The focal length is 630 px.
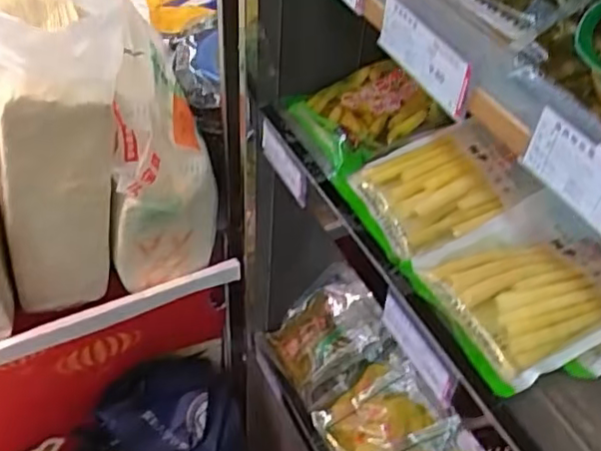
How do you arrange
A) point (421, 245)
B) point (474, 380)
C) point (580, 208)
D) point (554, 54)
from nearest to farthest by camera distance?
point (580, 208), point (554, 54), point (474, 380), point (421, 245)

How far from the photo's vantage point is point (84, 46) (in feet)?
1.965

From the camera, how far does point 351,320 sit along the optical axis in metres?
0.998

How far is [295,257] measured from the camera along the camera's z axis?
1.014 metres

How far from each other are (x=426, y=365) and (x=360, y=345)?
18.18 inches

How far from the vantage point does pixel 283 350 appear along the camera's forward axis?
1012 mm

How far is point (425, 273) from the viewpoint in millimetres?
562

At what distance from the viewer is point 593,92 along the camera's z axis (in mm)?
344

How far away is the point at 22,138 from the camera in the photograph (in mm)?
676

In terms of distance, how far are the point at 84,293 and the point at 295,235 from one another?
322 millimetres

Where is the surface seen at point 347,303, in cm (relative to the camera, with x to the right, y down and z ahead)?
(7.6, 12.6, 100.6)

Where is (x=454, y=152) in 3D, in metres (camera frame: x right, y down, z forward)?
(0.156, -0.074, 0.635)

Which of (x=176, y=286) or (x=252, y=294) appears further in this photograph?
(x=252, y=294)

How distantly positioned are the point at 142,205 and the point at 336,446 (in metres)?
0.455

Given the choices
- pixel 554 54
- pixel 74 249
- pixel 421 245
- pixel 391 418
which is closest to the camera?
pixel 554 54

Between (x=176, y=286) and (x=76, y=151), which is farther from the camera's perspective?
(x=176, y=286)

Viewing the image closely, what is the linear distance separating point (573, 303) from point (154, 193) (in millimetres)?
482

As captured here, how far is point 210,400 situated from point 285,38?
65.4 centimetres

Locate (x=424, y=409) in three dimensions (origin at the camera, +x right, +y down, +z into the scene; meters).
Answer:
(0.187, 0.277, 0.942)

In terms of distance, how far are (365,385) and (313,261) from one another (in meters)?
0.210

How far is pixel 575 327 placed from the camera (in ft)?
1.673

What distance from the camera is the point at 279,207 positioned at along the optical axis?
932 millimetres

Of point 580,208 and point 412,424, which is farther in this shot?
point 412,424
